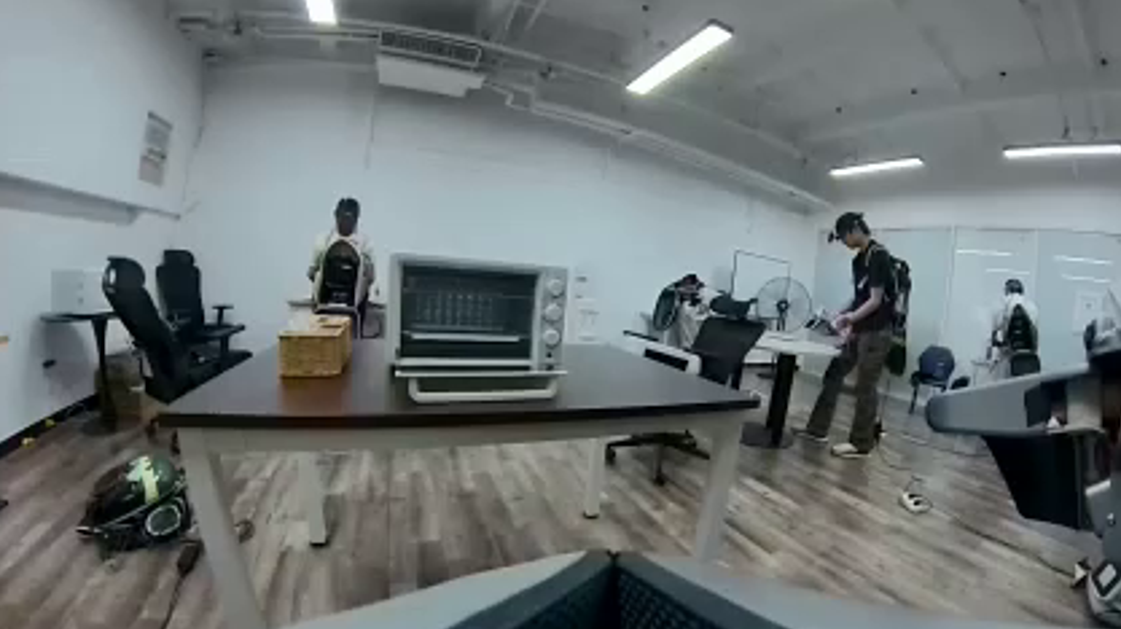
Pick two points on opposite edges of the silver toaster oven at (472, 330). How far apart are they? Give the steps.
Actual size ≈ 39.2 cm
Edges: (396, 330), (563, 330)
Apparent size = 563 − 396 = 167 px
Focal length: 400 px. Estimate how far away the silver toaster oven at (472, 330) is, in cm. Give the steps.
Distance from the camera = focal length × actual size / apparent size = 400 × 39.2 / 167 = 93.9 cm
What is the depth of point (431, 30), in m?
2.624
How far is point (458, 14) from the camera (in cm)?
299.9
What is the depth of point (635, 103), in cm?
437.8
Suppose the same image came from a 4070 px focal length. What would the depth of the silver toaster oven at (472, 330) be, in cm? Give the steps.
Distance from the camera = focal length × actual size / apparent size = 4070 × 39.2 / 167 = 955.4 cm
